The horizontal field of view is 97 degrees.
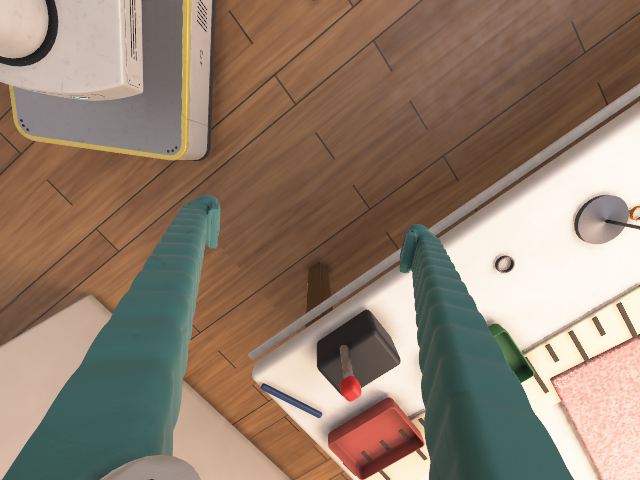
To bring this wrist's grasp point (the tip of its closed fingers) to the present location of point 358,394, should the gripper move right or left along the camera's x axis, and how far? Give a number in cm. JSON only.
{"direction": "right", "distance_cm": 6.1}

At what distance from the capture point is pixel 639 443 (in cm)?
64.3

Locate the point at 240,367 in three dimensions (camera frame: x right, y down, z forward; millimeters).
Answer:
(-402, 645, 1433)

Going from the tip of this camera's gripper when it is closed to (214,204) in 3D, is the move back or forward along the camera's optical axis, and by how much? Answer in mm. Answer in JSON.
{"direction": "back", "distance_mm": 34}

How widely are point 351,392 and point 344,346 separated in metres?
0.097

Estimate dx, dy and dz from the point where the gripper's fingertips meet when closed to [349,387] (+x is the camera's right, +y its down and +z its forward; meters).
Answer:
(0.048, 0.211, 0.086)

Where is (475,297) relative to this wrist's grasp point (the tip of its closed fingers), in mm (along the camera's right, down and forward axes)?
(312, 122, 251)

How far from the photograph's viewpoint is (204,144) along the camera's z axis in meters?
1.031

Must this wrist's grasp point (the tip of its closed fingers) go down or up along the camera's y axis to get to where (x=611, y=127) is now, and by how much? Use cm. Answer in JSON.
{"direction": "up", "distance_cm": 18.5}

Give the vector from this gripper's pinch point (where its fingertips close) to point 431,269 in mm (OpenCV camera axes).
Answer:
(78, 28, -123)

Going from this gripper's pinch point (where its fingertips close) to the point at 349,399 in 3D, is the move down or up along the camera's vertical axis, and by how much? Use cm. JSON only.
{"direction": "down", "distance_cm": 22.9}

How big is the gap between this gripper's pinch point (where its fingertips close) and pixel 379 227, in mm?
990

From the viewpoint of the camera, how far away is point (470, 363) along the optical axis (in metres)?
0.090

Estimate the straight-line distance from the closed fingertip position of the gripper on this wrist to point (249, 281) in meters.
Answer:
1.075

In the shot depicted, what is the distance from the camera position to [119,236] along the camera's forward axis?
4.075ft

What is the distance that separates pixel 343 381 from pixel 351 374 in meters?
0.025

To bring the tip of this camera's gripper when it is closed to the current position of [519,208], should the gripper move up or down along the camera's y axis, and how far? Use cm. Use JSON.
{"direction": "up", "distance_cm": 4.7}

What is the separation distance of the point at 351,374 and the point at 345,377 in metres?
0.010

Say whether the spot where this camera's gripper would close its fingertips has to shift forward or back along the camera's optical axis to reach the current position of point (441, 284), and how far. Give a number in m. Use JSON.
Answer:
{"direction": "back", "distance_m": 0.146}

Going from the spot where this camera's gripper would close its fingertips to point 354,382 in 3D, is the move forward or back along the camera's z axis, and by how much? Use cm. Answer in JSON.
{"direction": "forward", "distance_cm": 9.1}
